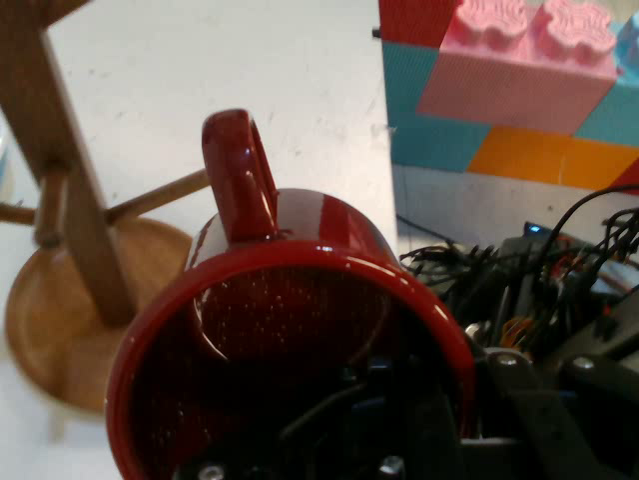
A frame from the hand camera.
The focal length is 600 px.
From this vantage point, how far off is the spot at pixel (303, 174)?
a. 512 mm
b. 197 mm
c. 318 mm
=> a.
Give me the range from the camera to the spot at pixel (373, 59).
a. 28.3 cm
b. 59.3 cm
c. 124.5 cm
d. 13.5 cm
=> b.
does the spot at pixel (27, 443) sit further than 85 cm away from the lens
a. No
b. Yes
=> a.
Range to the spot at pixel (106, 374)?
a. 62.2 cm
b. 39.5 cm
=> b.
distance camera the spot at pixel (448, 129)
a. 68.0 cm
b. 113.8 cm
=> b.
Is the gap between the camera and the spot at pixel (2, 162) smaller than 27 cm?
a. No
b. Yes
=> a.
